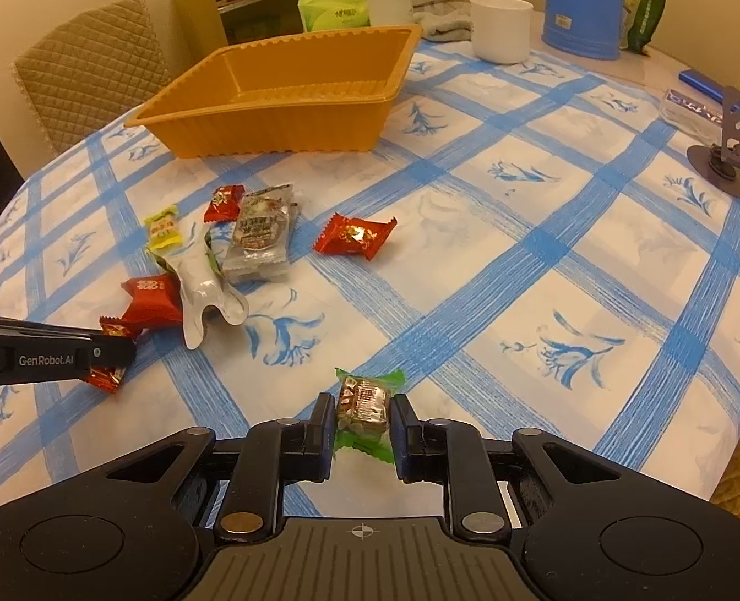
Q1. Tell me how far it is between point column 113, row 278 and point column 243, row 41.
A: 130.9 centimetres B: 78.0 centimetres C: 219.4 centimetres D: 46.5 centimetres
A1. A

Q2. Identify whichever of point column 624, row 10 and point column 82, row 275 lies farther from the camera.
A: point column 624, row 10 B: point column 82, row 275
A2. A

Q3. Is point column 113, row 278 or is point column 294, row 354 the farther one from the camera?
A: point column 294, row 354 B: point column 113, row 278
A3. B

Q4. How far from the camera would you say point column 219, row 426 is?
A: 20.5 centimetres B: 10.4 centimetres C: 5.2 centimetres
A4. A

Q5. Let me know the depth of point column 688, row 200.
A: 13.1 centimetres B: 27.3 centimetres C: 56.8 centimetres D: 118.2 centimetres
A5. B

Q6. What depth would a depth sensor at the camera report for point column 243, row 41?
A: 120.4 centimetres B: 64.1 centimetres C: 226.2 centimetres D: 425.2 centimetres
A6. A

